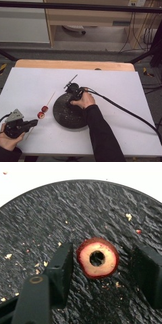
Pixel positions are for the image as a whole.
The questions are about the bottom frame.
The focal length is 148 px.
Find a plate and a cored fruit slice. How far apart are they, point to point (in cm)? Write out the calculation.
Plate: pixel (14, 229), depth ≈ 12.3 cm
Cored fruit slice: pixel (97, 258), depth ≈ 10.5 cm
Difference across the image ≈ 7.2 cm
Depth difference = 12.3 − 10.5 = 1.8 cm
Straight-line distance = √(difference across the image² + depth difference²) = √(7.2² + 1.8²) = 7.4 cm
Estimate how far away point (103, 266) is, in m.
0.101
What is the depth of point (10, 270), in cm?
12.2
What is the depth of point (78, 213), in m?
0.121
